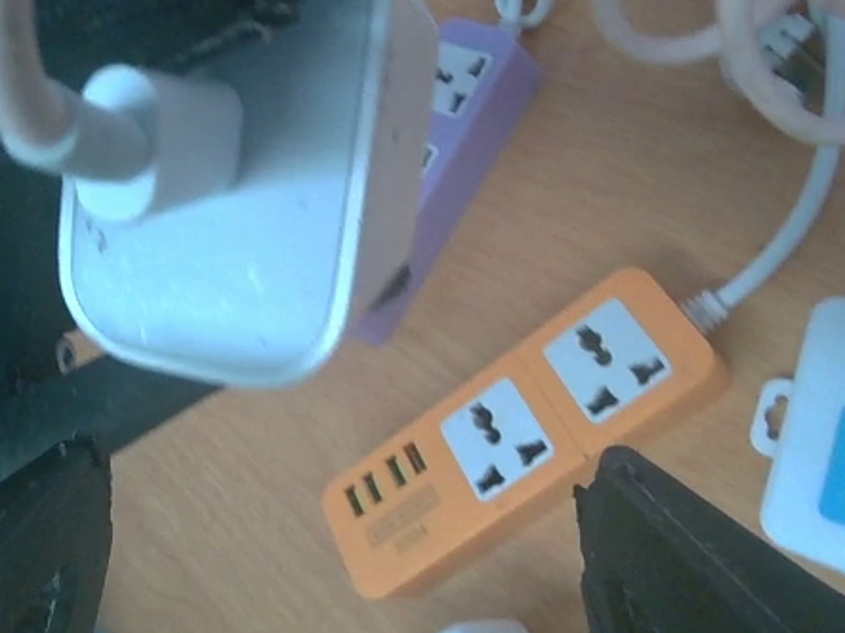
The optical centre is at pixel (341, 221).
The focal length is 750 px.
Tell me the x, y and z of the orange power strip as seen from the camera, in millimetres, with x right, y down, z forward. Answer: (97, 50, 259)
